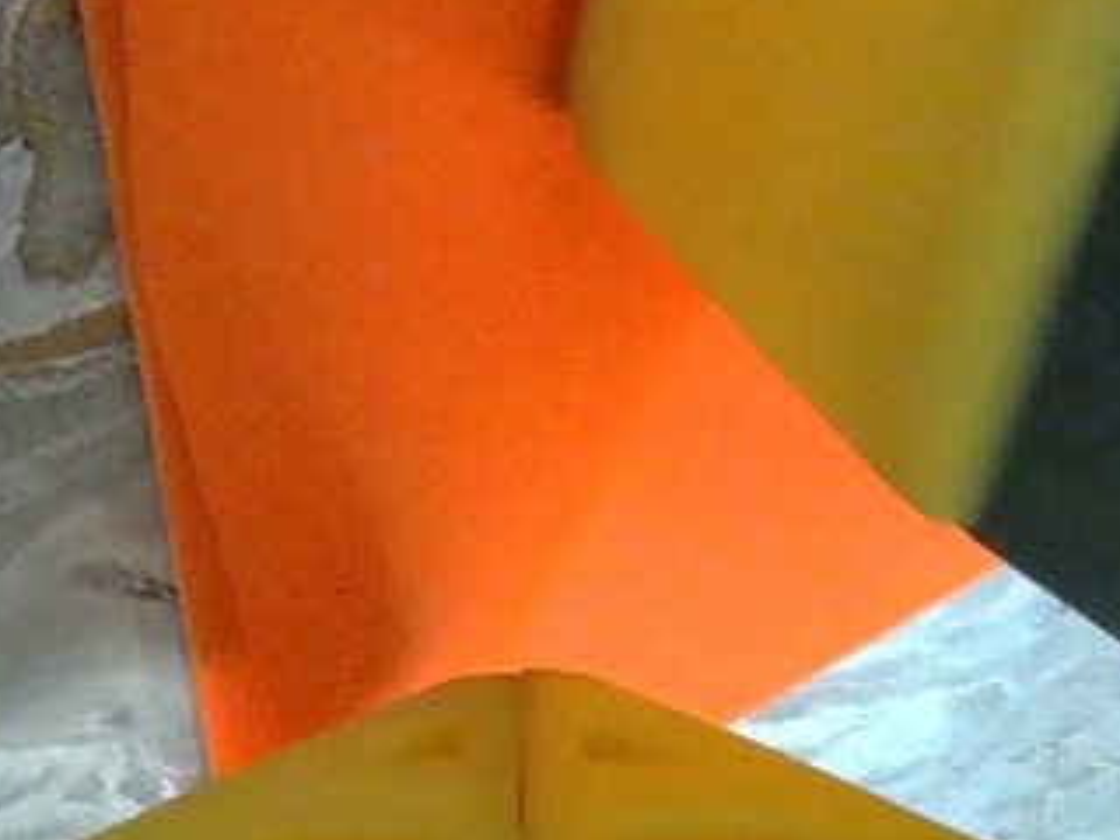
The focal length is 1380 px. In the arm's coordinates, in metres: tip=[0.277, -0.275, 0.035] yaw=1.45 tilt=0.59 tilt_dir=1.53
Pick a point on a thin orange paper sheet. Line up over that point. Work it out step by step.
Thin orange paper sheet: at (407, 92)
Spot straight below the gripper: (379, 607)
Gap right in the picture: about 0.004 m
Gap up in the picture: about 0.042 m
Picture right, in the arm's axes = (cos(yaw), sin(yaw)) = (cos(1.45), sin(1.45)) = (0.121, 0.993)
Picture up, in the arm's axes = (-sin(yaw), cos(yaw)) = (-0.993, 0.121)
Move = gap right * picture right + gap up * picture up = 0.004 * (0.121, 0.993) + 0.042 * (-0.993, 0.121) = (-0.041, 0.009) m
Goal = tip + move = (0.277, -0.275) + (-0.041, 0.009) = (0.236, -0.266) m
Length of the move = sqrt((-0.041)^2 + 0.009^2) = 0.042 m
Lined up before the move (within 0.02 m)? 0.042 >= 0.02, so no
